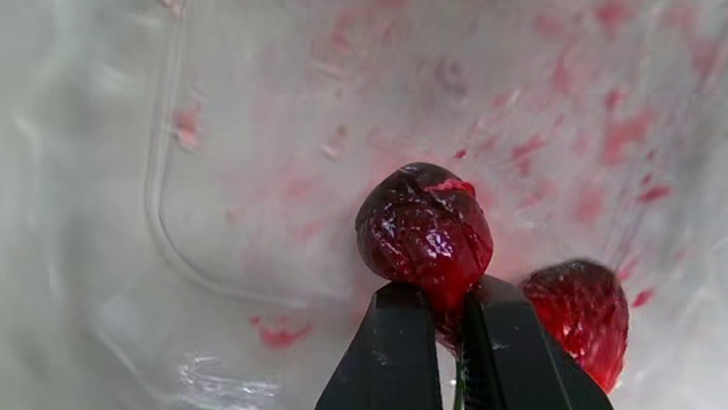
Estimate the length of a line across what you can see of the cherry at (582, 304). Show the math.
Actual span ≈ 2.5 cm
Opposite edges: (548, 266), (625, 350)
Span in the image = √((625 - 548)² + (350 - 266)²) = 114 px
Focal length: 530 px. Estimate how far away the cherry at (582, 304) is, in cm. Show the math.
Depth = focal length · actual span / span in the image = 530 · 2.5 / 114 = 11.6 cm
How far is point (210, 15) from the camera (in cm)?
9.8
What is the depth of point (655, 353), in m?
0.130
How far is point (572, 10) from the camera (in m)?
0.107
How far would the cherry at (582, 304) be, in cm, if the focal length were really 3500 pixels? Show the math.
Depth = focal length · actual span / span in the image = 3500 · 2.5 / 114 = 76.8 cm
